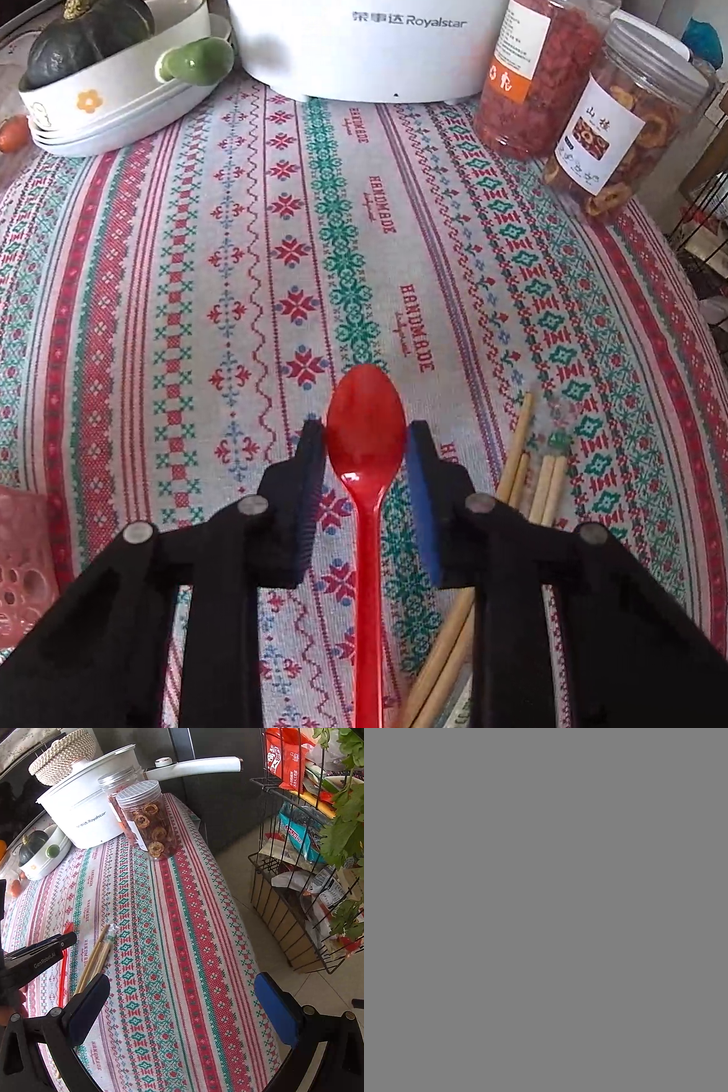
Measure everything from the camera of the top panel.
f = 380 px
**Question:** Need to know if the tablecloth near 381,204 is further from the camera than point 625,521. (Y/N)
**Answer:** Y

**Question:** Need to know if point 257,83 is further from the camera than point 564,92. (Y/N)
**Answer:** Y

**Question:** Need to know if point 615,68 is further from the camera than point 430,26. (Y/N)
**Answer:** N

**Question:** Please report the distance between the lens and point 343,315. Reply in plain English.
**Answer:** About 158 millimeters from the camera.

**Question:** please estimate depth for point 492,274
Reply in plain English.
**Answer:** It's about 171 millimeters away.

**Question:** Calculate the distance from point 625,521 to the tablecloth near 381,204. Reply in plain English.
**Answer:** roughly 194 millimeters

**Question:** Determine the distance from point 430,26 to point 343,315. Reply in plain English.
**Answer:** 168 millimeters

